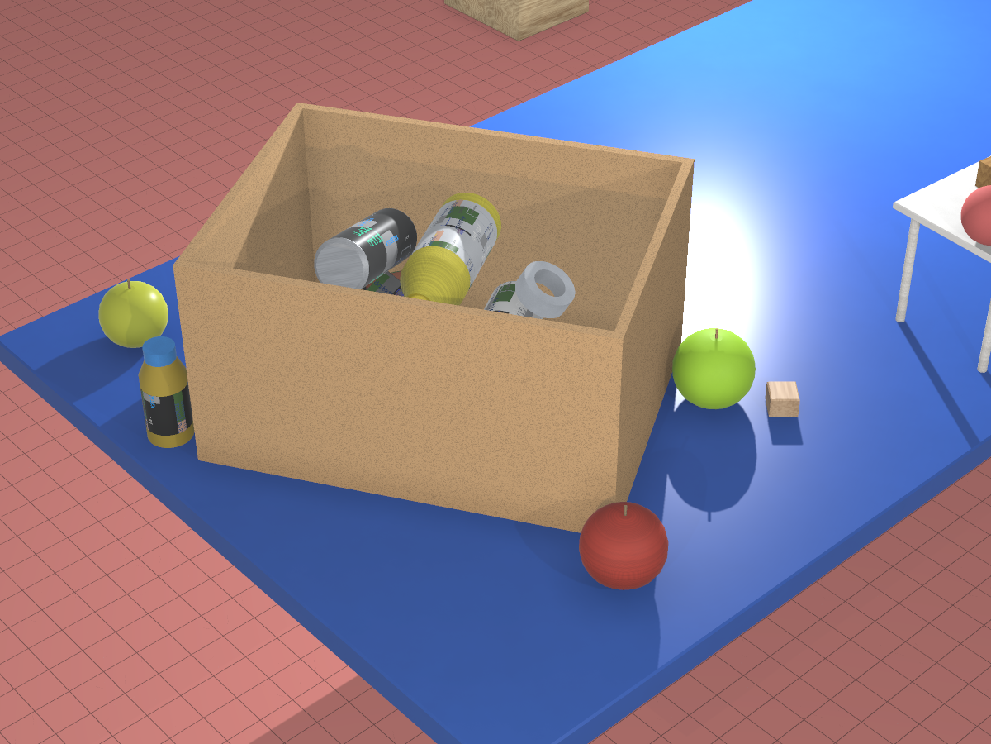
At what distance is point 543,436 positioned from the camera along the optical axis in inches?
63.22

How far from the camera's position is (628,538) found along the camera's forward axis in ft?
5.11

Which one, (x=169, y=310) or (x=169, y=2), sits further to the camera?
(x=169, y=2)

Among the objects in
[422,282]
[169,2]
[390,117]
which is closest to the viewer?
[422,282]

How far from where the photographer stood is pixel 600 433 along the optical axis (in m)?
1.59

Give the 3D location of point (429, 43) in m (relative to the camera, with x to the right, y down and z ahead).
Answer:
(-0.148, -0.732, 4.138)

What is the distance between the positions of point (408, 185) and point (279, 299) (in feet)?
0.97

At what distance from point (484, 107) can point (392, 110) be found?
193 mm

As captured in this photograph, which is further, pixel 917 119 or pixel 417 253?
pixel 917 119

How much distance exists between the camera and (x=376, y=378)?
1620mm

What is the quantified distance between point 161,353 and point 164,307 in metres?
0.17

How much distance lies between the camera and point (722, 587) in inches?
63.14

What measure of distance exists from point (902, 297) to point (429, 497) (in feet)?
1.82

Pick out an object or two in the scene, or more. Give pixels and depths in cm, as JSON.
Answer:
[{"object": "block", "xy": [782, 399], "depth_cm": 177.7}]

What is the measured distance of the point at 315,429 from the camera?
1676 millimetres

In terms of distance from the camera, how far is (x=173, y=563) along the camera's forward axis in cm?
279.4

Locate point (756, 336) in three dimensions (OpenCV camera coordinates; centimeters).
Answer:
(26.6, -3.7, 189.7)

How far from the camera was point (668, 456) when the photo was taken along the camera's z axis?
1.74 meters
